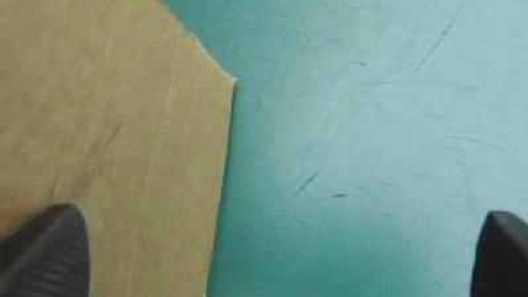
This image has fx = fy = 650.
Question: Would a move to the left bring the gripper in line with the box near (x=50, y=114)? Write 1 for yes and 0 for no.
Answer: 1

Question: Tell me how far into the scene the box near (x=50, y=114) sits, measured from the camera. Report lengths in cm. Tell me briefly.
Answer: Roughly 12.3 cm.

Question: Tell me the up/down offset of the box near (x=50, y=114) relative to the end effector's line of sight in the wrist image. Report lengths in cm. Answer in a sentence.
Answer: It's 2.4 cm up.

